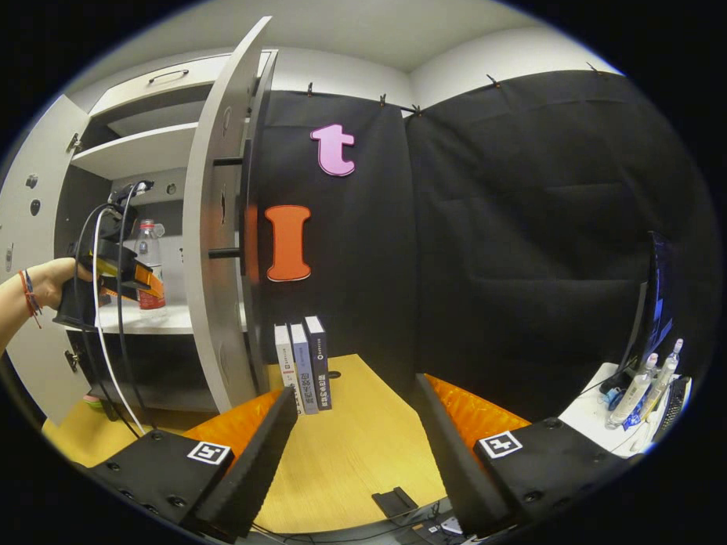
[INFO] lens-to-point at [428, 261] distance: 40.6 inches
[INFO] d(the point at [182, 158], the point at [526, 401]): 54.5 inches
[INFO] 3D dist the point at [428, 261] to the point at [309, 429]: 32.8 inches
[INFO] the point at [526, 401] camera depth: 25.6 inches
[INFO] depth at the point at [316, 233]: 37.1 inches
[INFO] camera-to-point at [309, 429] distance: 20.4 inches
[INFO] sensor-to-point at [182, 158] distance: 18.1 inches
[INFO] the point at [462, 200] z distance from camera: 35.0 inches
